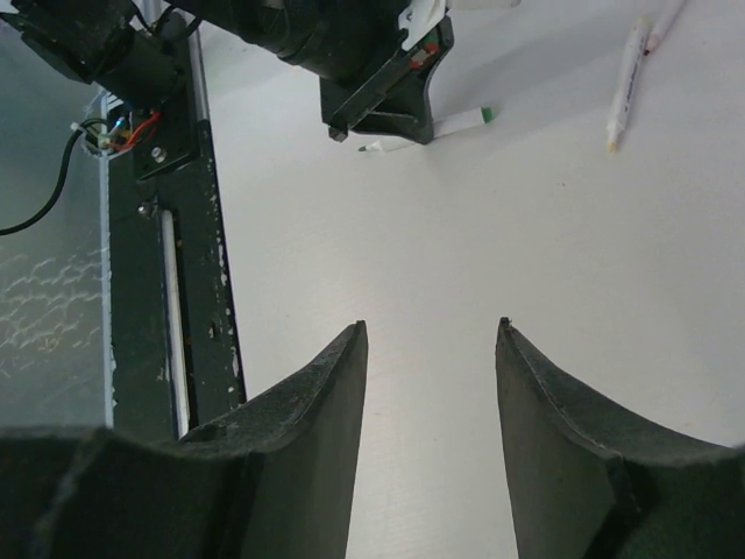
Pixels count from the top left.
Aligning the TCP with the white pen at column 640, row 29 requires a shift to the right.
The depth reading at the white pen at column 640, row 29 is fifteen inches.
